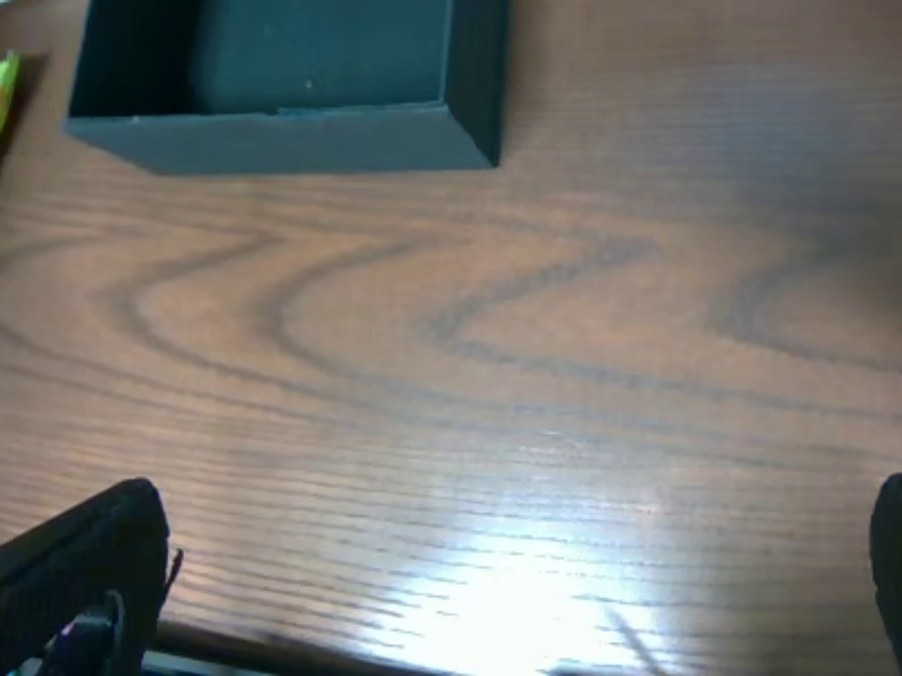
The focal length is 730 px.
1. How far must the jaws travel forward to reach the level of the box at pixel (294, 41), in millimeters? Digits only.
362
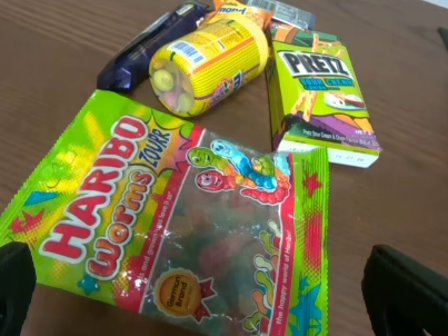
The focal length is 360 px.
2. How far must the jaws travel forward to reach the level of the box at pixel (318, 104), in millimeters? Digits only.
196
